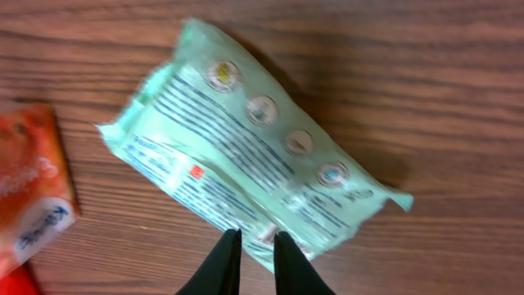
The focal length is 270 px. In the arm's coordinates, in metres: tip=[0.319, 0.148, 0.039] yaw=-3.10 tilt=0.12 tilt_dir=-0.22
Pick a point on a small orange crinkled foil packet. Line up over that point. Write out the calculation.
Small orange crinkled foil packet: pixel (38, 208)
Spot straight below the gripper: (266, 201)
Error right in the image ≈ -0.121 m
Error up in the image ≈ -0.016 m
Image right, in the arm's axes = (cos(yaw), sin(yaw)) = (cos(-3.10), sin(-3.10)) = (-0.999, -0.042)
Image up, in the arm's axes = (-sin(yaw), cos(yaw)) = (0.042, -0.999)
Move = error right × image right + error up × image up = -0.121 × (-0.999, -0.042) + (-0.016) × (0.042, -0.999) = (0.120, 0.021) m
Goal = tip + move = (0.319, 0.148) + (0.120, 0.021) = (0.439, 0.169) m
Length of the move = √(0.120² + 0.021²) = 0.122 m
Lined up before the move (within 0.02 m)? 0.122 ≥ 0.02, so no
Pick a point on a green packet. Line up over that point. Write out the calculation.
Green packet: pixel (211, 131)
Spot straight below the gripper: (266, 201)
Error right in the image ≈ -0.023 m
Error up in the image ≈ 0.032 m
Image right, in the arm's axes = (cos(yaw), sin(yaw)) = (cos(-3.10), sin(-3.10)) = (-0.999, -0.042)
Image up, in the arm's axes = (-sin(yaw), cos(yaw)) = (0.042, -0.999)
Move = error right × image right + error up × image up = -0.023 × (-0.999, -0.042) + 0.032 × (0.042, -0.999) = (0.024, -0.031) m
Goal = tip + move = (0.319, 0.148) + (0.024, -0.031) = (0.343, 0.117) m
Length of the move = √(0.024² + (-0.031)²) = 0.039 m
Lined up before the move (within 0.02 m)? 0.039 ≥ 0.02, so no
